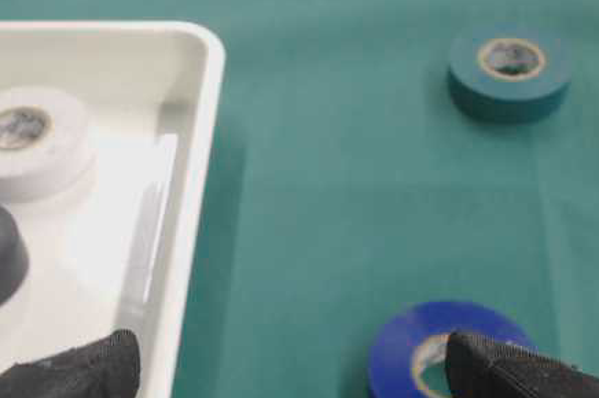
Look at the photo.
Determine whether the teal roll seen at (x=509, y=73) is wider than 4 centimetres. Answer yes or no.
yes

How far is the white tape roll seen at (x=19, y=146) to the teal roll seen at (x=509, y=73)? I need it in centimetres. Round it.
28

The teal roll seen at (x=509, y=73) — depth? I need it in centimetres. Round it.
51

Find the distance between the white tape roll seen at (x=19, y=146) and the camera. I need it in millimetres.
474

